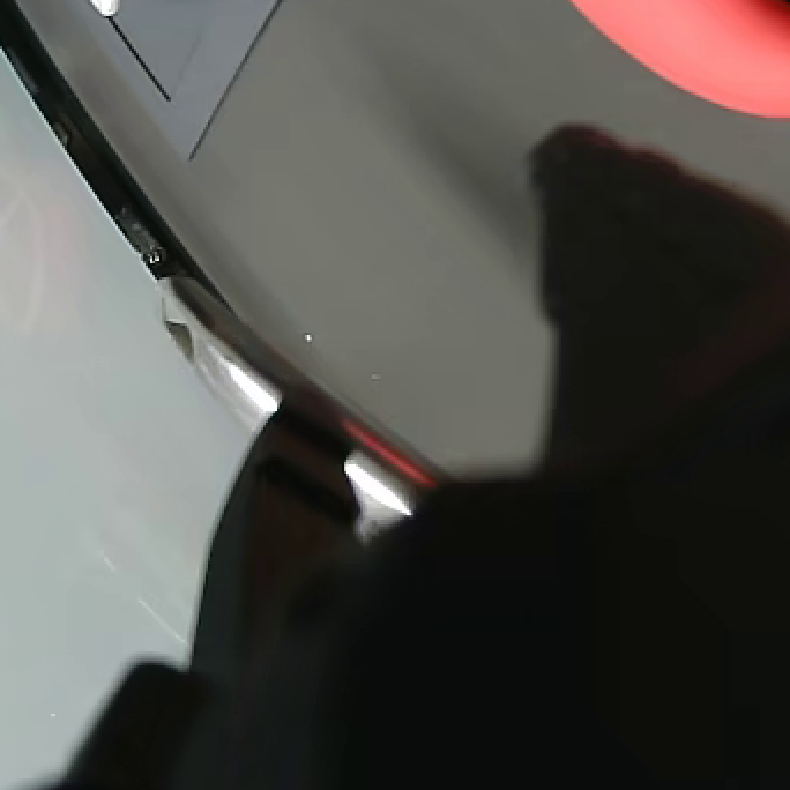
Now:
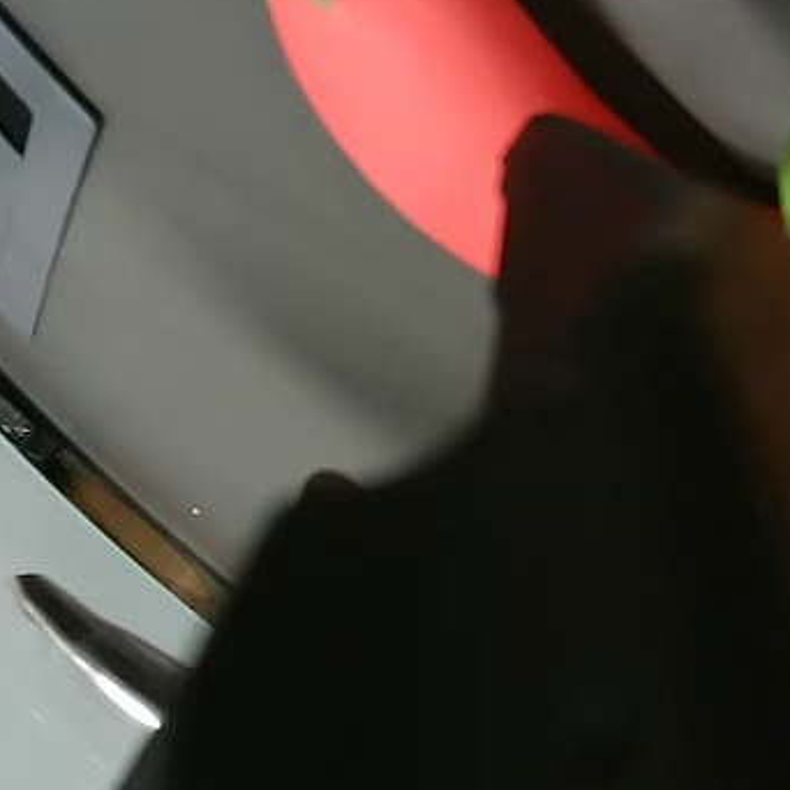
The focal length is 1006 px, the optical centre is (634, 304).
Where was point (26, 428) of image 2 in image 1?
[159, 256]
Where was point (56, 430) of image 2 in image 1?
[188, 260]
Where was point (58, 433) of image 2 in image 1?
[189, 262]
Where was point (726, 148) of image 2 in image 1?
out of view
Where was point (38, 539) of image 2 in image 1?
[147, 357]
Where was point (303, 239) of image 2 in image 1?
[468, 51]
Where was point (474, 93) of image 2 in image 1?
out of view
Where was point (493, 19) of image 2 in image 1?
out of view
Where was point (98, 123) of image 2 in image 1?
out of view
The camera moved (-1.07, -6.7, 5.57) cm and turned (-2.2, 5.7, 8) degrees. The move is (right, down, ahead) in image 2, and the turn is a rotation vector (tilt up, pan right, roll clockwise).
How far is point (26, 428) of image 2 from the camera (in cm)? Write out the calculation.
In image 1: (159, 256)
Lens distortion: too large to triangulate
Depth ≈ 41.0 cm
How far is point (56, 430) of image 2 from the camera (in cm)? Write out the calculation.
In image 1: (188, 260)
Lens distortion: too large to triangulate
Depth ≈ 41.4 cm
